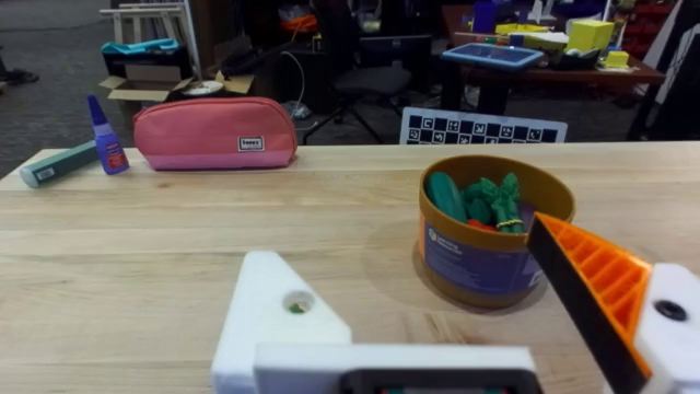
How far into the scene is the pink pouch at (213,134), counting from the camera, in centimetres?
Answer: 57.2 cm
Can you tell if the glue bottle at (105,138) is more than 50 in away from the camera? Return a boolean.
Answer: false
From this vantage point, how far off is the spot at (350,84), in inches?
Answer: 97.4 in
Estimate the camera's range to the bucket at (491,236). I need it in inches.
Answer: 12.4 in
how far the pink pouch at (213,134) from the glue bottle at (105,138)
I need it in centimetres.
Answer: 16.3 cm
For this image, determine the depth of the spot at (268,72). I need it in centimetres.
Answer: 330.4 cm
